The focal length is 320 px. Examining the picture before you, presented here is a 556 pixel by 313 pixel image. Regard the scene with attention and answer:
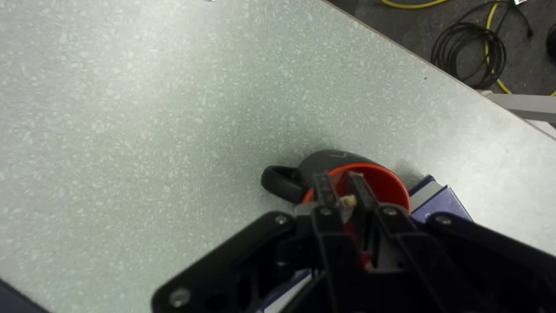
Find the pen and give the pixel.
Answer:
(349, 201)

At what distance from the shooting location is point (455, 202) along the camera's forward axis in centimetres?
30.7

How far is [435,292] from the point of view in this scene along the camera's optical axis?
0.253 ft

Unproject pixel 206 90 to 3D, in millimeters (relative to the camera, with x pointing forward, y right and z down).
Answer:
(289, -66, -61)

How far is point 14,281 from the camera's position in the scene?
1.011ft

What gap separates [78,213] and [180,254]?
10.2cm

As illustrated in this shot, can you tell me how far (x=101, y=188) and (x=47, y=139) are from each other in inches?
2.42

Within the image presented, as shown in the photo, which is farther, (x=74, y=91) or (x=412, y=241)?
(x=74, y=91)

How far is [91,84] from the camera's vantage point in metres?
0.276

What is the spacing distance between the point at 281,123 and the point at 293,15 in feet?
0.318

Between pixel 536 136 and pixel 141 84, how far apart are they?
0.404m

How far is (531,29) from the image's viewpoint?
104.7 cm

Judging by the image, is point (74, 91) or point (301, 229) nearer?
point (301, 229)

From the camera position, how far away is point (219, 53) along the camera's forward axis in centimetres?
28.3

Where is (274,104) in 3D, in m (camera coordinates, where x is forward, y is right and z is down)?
(0.299, -0.005, -0.050)

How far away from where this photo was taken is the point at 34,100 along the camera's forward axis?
0.274 meters

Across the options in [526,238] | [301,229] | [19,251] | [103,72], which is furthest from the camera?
[526,238]

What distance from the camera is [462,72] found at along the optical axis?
1053mm
